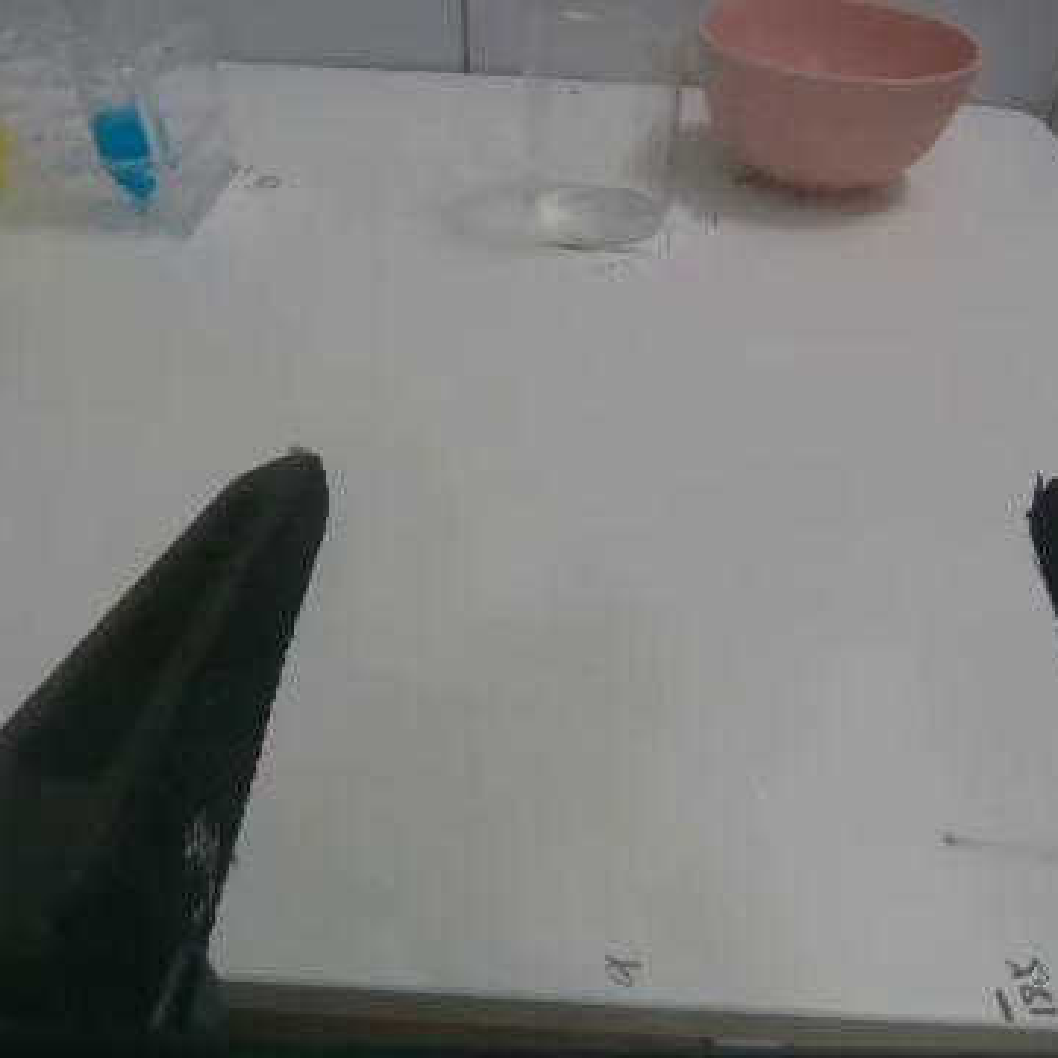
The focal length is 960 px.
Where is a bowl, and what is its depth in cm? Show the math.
Position in the image: (836, 104)
Opposite edges: (706, 95), (962, 95)
Apparent size = 962 − 706 = 256 px
Physical size ≈ 12.5 cm
Depth = focal length × physical size ÷ apparent size = 960 × 12.5 ÷ 256 = 46.9 cm
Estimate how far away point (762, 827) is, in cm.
24.0
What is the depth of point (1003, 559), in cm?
31.6
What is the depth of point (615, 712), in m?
0.26
